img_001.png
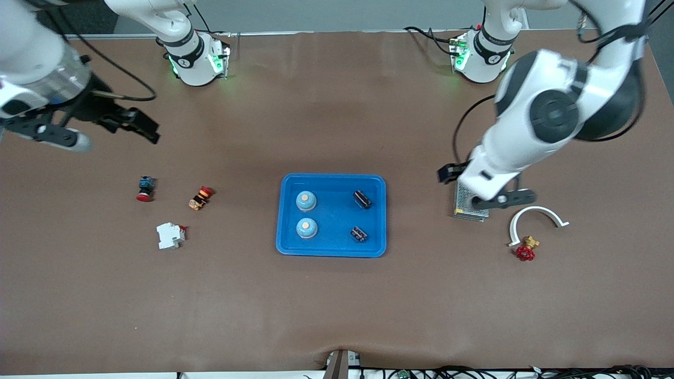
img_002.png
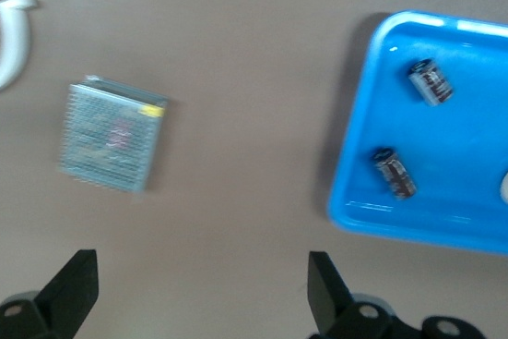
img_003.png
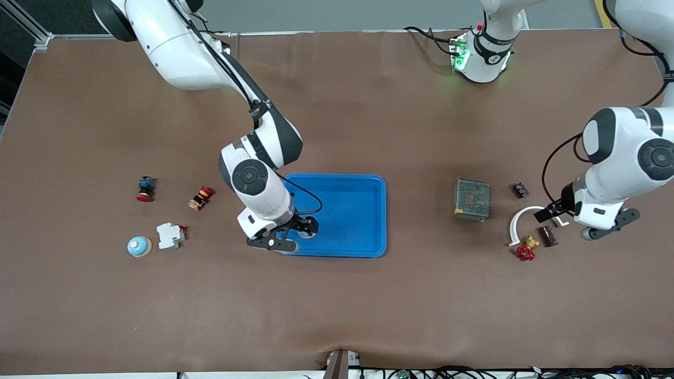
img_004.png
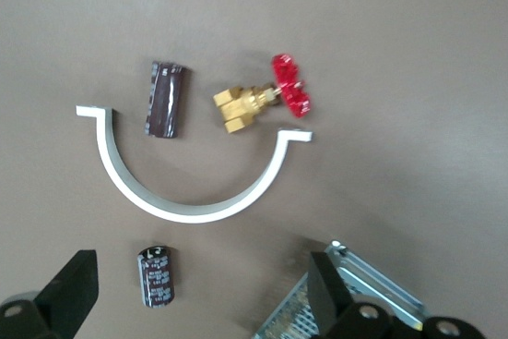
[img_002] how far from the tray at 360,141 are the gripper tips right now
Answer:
around 33 cm
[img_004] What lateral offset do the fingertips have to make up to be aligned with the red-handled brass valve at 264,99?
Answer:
right by 4 cm
